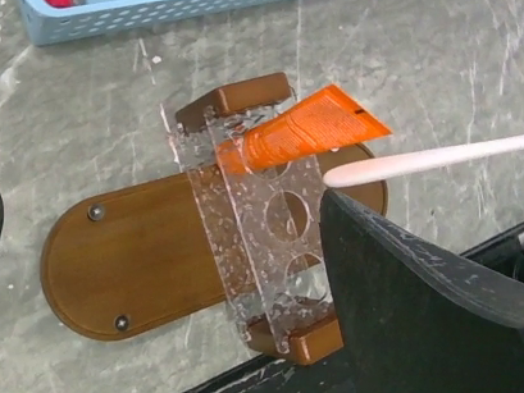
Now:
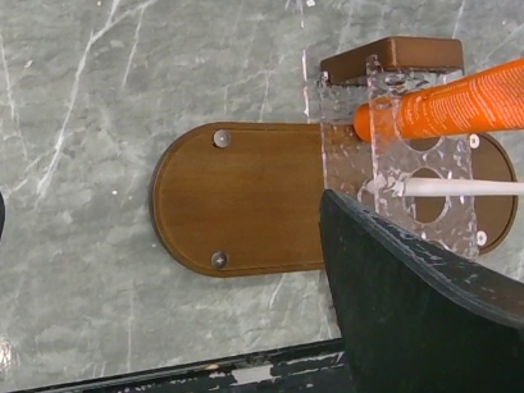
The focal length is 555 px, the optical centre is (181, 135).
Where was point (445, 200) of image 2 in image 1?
[306, 213]
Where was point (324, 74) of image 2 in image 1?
[180, 126]
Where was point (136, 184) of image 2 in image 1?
[30, 273]
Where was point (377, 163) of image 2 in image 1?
[234, 201]
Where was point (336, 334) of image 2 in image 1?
[254, 353]
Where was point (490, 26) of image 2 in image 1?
[328, 34]
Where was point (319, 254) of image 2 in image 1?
[218, 285]
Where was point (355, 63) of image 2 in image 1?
[198, 114]
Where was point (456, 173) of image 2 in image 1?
[310, 188]
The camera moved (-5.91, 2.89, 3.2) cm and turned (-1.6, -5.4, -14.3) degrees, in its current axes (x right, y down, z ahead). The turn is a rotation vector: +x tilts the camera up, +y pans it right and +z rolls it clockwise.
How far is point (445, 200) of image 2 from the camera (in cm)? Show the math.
Match in image 1: (306, 213)
Lens distortion: small
Corrected for the turn = (306, 213) rotated by (1.6, 5.4, 14.3) degrees = (339, 235)
Parallax in x = 339 - 445 = -106 px
Pixels from centre = 339 - 181 = 158 px
Depth = (focal length · move right - pixels from centre · move ahead) / parallax = (555 · (-5.91) - 158 · 3.2) / (-106) = (-3280.05 - 505.6) / (-106) = -3785.65 / (-106) = 35.7 cm
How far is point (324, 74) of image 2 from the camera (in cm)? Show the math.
Match in image 1: (180, 126)
Lens distortion: small
Corrected for the turn = (180, 126) rotated by (1.6, 5.4, 14.3) degrees = (236, 117)
Parallax in x = 236 - 324 = -88 px
Pixels from centre = 236 - 181 = 55 px
Depth = (focal length · move right - pixels from centre · move ahead) / parallax = (555 · (-5.91) - 55 · 3.2) / (-88) = (-3280.05 - 176) / (-88) = -3456.05 / (-88) = 39.3 cm
